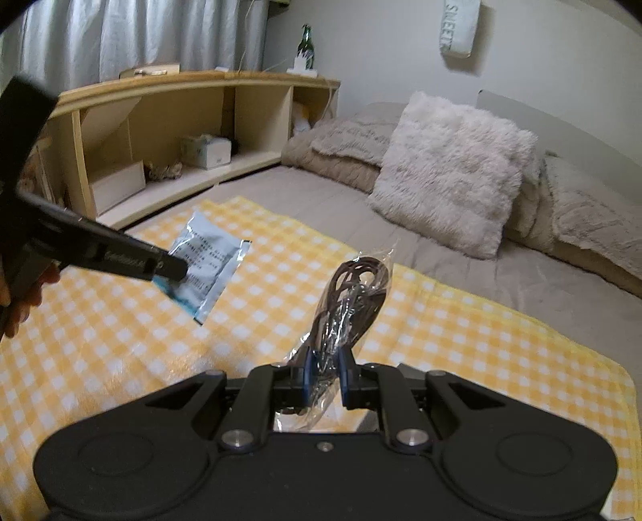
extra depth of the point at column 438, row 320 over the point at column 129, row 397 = 7.4 inches
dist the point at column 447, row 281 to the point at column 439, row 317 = 4.6 inches
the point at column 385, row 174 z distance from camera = 28.9 inches
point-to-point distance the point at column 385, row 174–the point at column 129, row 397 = 28.5 inches
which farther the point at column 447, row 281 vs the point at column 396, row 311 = the point at column 447, row 281
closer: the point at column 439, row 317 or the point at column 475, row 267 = the point at column 439, row 317
